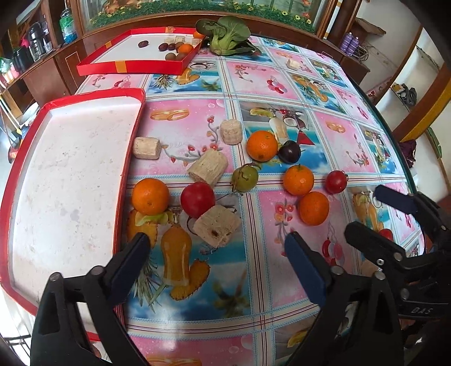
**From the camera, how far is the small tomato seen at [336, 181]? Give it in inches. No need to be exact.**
7 inches.

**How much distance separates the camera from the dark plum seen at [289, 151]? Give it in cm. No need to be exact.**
19 centimeters.

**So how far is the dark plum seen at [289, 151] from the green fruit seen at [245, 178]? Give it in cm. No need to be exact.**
7 centimeters.

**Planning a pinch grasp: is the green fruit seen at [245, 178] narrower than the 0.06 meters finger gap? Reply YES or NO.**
YES.

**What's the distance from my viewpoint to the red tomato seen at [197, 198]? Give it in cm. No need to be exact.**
15 centimeters.

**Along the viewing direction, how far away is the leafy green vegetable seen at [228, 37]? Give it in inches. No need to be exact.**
11 inches.

